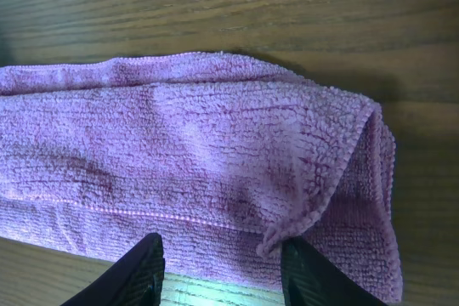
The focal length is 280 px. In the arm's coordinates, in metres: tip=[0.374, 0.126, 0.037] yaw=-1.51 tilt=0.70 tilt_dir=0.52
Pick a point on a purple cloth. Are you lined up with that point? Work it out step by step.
Purple cloth: pixel (195, 147)
Going straight down, the gripper lands at: (242, 241)
Offset right in the image ~ -0.020 m
Offset up in the image ~ 0.042 m
Image right, in the arm's axes = (cos(yaw), sin(yaw)) = (cos(-1.51), sin(-1.51)) = (0.061, -0.998)
Image up, in the arm's axes = (-sin(yaw), cos(yaw)) = (0.998, 0.061)
Move = offset right * image right + offset up * image up = -0.020 * (0.061, -0.998) + 0.042 * (0.998, 0.061) = (0.041, 0.023) m
Goal = tip + move = (0.374, 0.126) + (0.041, 0.023) = (0.415, 0.149) m
Length of the move = sqrt(0.041**2 + 0.023**2) = 0.047 m
Lined up (within 0.02 m)? 0.047 >= 0.02, so no
